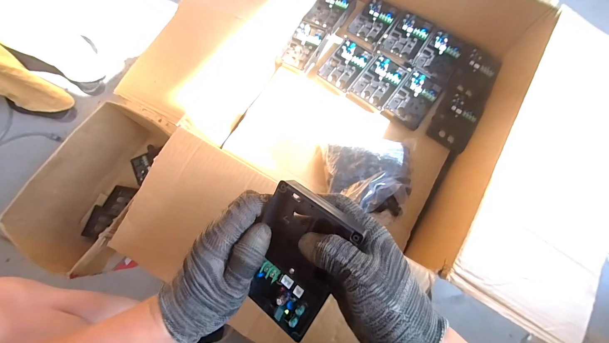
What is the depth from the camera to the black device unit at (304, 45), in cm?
62.7
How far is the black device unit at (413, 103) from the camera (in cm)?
59.4
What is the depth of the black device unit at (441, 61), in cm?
60.4
